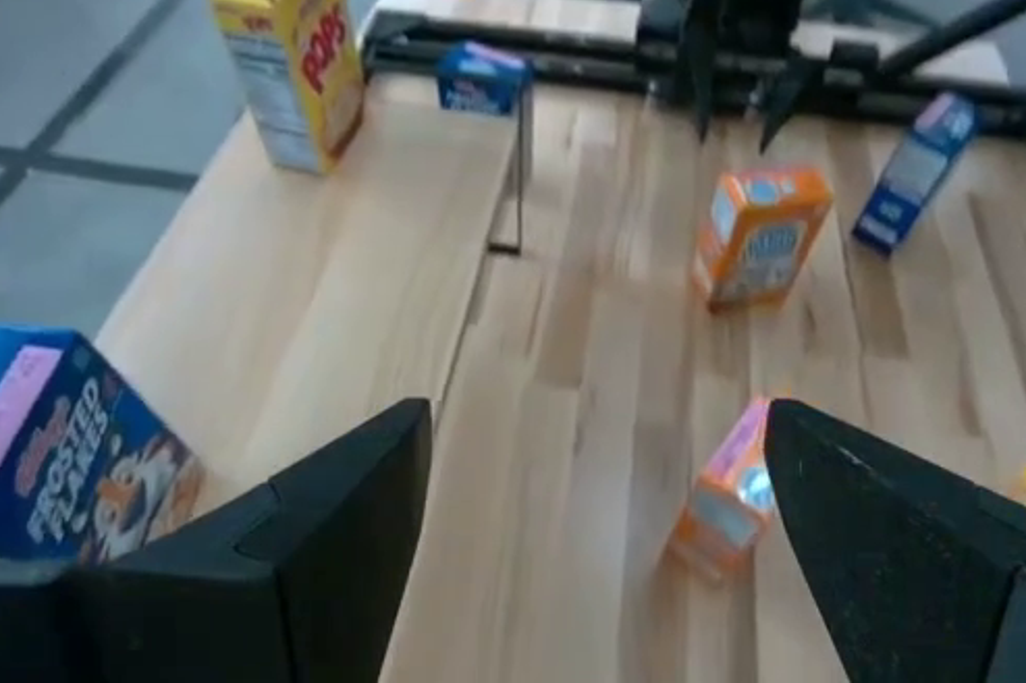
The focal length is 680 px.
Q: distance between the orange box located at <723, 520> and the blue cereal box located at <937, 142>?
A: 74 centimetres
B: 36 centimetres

B

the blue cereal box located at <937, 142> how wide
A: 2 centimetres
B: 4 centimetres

B

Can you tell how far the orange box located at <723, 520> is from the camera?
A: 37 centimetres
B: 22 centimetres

A

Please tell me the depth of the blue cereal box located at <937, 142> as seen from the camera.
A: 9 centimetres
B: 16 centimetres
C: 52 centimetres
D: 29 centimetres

C

